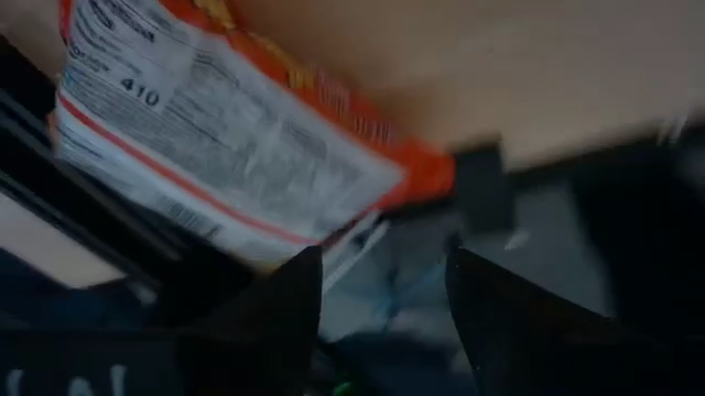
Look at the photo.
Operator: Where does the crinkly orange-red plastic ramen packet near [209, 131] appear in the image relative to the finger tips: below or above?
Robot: Above
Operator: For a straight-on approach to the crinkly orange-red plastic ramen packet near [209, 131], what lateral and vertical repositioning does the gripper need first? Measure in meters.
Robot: 0.065 metres left, 0.034 metres up
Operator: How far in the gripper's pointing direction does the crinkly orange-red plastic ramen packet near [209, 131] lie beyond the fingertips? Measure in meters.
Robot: Around 0.039 metres
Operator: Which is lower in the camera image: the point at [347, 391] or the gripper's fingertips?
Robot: The point at [347, 391]
